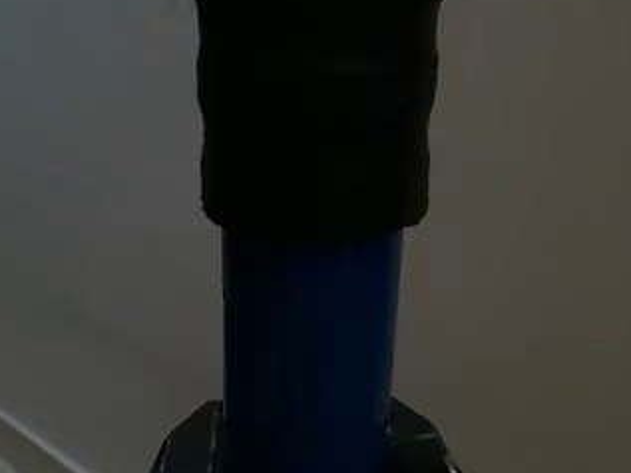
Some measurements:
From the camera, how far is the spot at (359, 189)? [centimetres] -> 6.7
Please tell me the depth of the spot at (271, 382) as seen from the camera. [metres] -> 0.073
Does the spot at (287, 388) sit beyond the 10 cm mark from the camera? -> No.
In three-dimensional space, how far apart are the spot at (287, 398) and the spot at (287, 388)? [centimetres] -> 0.1
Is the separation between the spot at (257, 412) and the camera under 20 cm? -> Yes.
